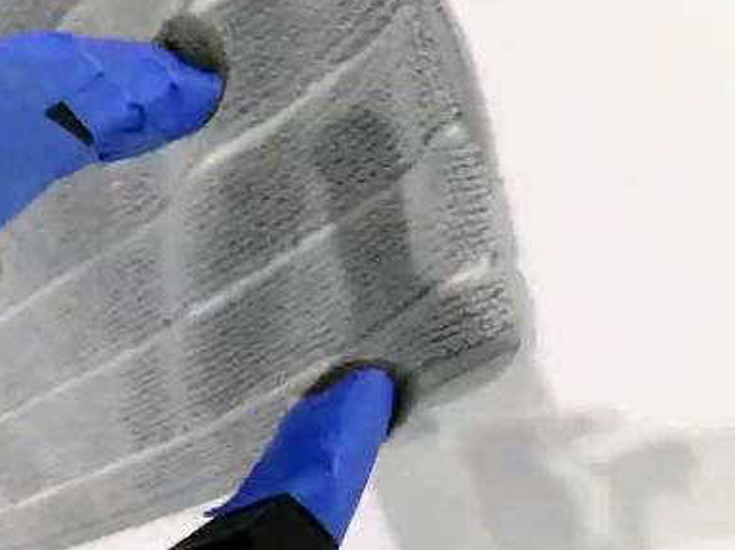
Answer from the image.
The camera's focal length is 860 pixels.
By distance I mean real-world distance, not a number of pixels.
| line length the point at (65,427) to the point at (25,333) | 0.026m |
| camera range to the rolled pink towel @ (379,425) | no rolled pink towel in this image |
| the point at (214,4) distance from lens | 0.179m |
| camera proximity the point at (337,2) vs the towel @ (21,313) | the point at (337,2) |
